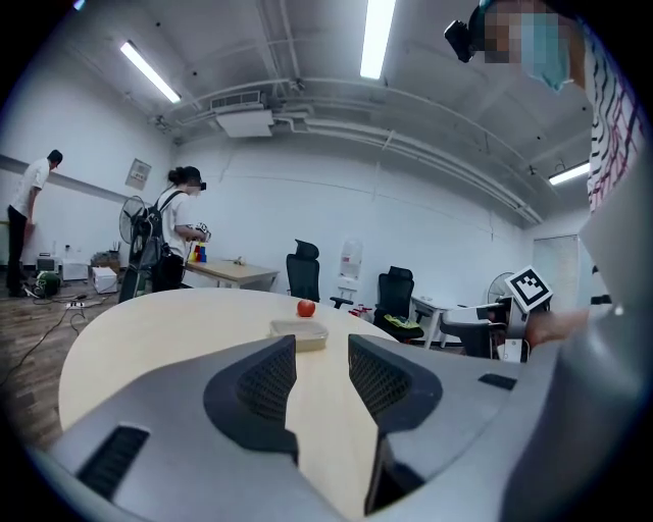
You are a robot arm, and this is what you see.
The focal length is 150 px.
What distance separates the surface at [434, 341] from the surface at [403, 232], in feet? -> 6.1 feet
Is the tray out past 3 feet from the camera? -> No
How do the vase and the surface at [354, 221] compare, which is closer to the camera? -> Can't see any vase
